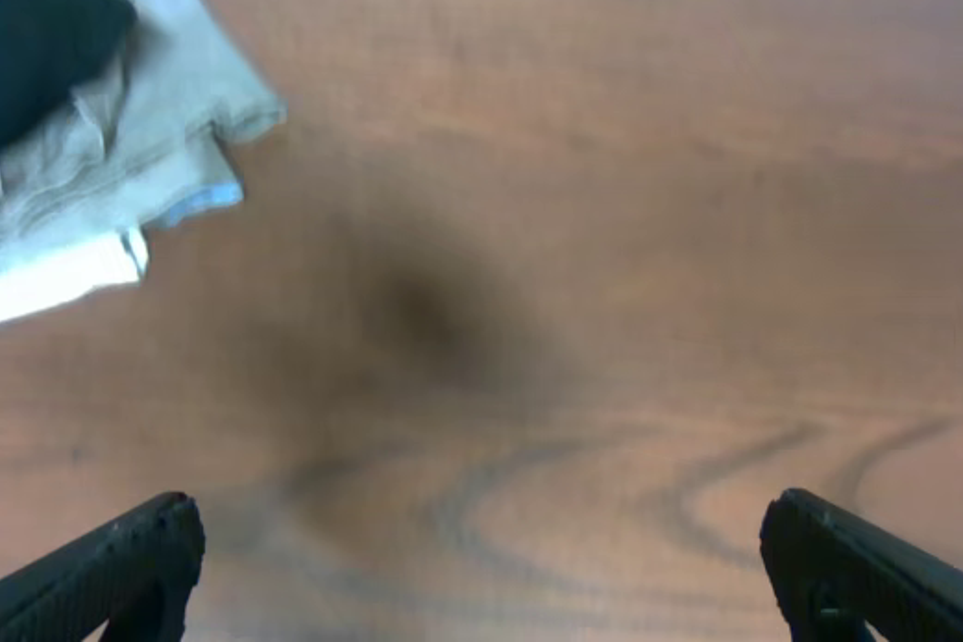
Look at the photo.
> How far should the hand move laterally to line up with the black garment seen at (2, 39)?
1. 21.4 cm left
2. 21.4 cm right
1
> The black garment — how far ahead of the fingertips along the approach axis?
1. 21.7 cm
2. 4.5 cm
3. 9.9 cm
1
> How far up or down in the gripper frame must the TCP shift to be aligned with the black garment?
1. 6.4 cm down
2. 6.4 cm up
2
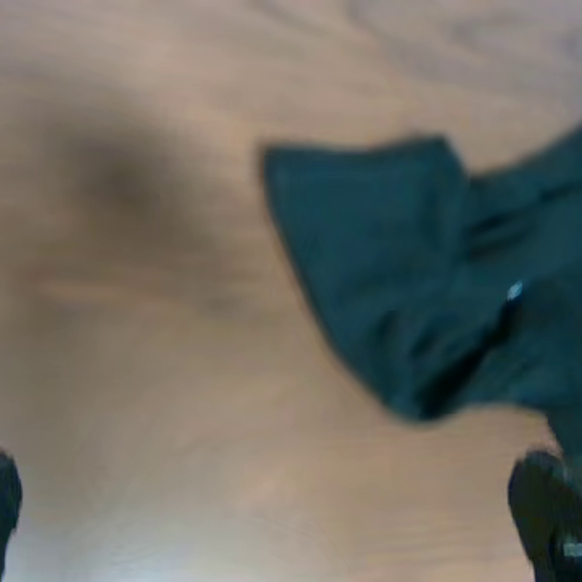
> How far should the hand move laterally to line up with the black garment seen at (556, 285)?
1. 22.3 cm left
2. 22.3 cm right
2
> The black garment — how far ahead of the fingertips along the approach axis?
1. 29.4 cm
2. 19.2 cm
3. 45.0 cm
1
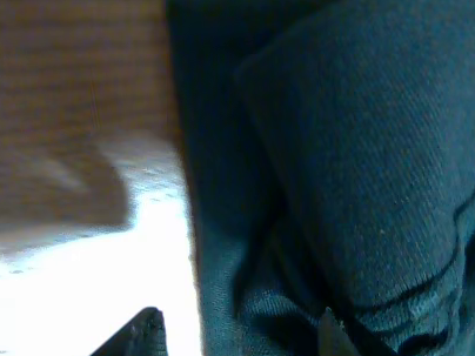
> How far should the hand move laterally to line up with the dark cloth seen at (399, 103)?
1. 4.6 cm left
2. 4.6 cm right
2
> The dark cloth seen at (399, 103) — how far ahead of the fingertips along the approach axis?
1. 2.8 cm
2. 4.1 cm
2
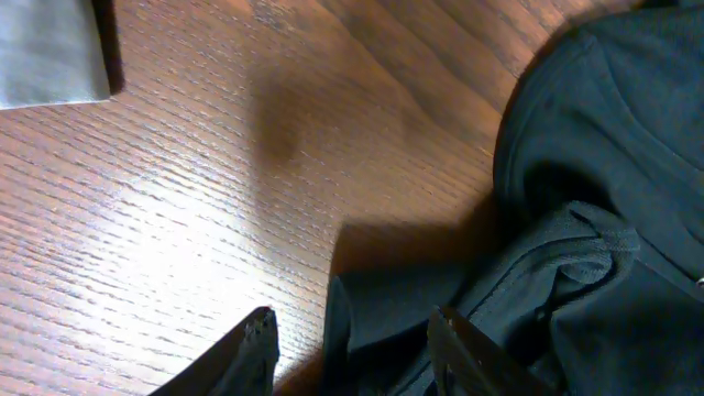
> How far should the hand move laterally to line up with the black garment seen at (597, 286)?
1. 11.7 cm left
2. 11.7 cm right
2
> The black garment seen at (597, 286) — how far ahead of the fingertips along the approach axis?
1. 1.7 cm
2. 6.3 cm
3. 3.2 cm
2
